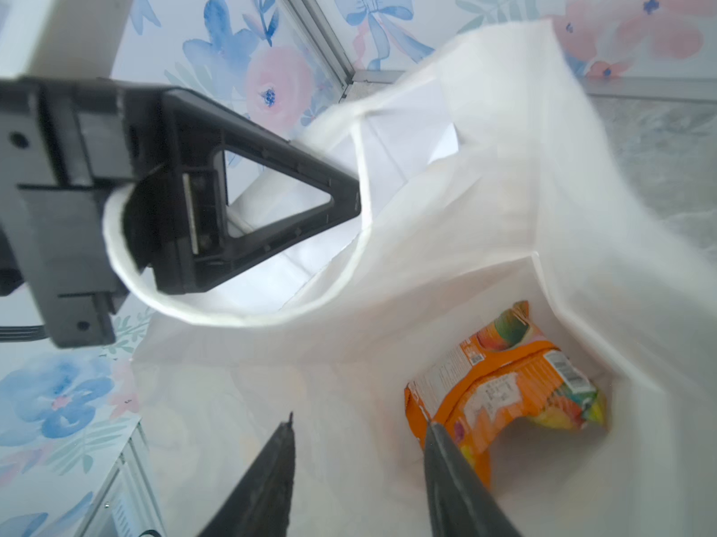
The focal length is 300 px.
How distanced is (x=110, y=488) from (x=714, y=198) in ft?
2.989

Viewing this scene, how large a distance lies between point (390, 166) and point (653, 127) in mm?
335

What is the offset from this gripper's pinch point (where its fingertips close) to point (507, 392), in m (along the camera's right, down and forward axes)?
(0.104, 0.030, 0.113)

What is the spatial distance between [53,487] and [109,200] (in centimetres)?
70.3

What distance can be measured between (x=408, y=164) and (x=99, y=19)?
11.6 cm

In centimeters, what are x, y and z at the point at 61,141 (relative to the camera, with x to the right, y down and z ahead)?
(-6.7, -2.7, 6.8)

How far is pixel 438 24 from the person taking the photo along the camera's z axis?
413mm

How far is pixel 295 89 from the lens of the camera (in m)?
0.555

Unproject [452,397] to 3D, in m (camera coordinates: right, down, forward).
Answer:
(0.071, 0.092, 0.227)

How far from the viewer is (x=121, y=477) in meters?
0.537

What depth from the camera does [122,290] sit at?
8.9 centimetres

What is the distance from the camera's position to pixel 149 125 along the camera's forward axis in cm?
8.4

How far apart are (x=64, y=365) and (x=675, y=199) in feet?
2.508

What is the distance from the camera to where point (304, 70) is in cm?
55.2

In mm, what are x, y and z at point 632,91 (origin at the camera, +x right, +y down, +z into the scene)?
(299, -181, 329)

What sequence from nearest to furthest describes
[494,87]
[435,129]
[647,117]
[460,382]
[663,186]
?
[494,87] < [435,129] < [460,382] < [663,186] < [647,117]

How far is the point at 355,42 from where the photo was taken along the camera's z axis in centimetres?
52.7

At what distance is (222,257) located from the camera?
0.118 metres

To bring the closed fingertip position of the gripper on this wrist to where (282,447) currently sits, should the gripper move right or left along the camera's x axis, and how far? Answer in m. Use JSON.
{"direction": "left", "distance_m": 0.019}

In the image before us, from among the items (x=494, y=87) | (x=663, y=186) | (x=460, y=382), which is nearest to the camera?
(x=494, y=87)

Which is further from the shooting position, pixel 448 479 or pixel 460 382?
pixel 460 382

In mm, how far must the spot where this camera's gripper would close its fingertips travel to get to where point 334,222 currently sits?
83

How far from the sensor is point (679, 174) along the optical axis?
27.9 cm

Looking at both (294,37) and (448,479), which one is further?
(294,37)

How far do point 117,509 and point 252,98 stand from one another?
2.288 ft

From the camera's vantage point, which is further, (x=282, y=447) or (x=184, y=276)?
(x=184, y=276)

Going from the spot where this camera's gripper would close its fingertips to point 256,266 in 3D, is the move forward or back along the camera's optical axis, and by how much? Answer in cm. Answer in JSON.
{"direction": "forward", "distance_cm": 5.1}
